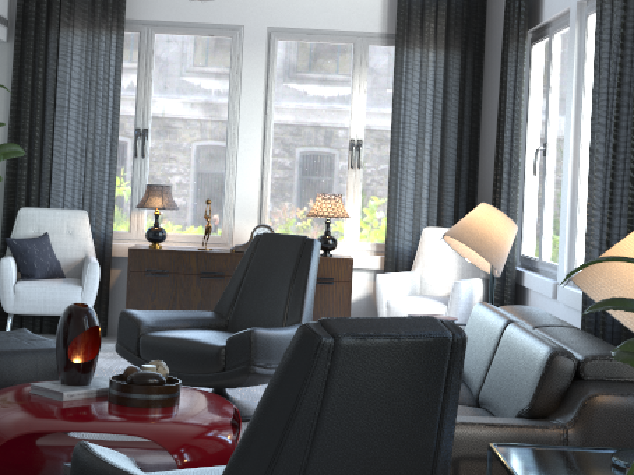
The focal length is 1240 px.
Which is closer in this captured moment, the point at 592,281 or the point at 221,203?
the point at 592,281

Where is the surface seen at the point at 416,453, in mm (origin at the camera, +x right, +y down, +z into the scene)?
(205, 441, 2567)

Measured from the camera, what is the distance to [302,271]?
19.3ft

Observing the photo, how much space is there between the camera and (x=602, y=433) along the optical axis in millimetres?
3474

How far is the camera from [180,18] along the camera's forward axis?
26.7ft

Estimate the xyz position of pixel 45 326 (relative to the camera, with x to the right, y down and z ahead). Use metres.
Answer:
(-1.76, 0.57, 8.08)

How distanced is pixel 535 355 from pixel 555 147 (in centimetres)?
343

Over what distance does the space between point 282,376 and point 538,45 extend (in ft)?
18.4

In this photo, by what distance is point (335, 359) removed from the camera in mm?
2402

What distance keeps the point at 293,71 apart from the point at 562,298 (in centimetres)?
271

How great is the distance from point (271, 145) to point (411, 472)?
5730 mm

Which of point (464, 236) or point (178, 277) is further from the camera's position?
point (178, 277)

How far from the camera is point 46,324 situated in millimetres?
8090

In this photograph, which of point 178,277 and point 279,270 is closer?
point 279,270

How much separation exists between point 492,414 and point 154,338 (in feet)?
6.32

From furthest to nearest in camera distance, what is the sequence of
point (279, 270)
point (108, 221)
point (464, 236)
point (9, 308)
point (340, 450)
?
1. point (108, 221)
2. point (9, 308)
3. point (279, 270)
4. point (464, 236)
5. point (340, 450)

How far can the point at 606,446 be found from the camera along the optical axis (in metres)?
3.48

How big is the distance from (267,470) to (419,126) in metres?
5.77

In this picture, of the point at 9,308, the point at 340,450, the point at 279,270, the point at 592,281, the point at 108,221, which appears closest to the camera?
the point at 340,450

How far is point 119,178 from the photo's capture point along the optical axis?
8184 millimetres

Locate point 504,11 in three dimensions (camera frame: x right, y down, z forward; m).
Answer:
(1.21, -1.45, 7.88)

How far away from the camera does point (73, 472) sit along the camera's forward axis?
2908 mm

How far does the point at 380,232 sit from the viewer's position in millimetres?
8255
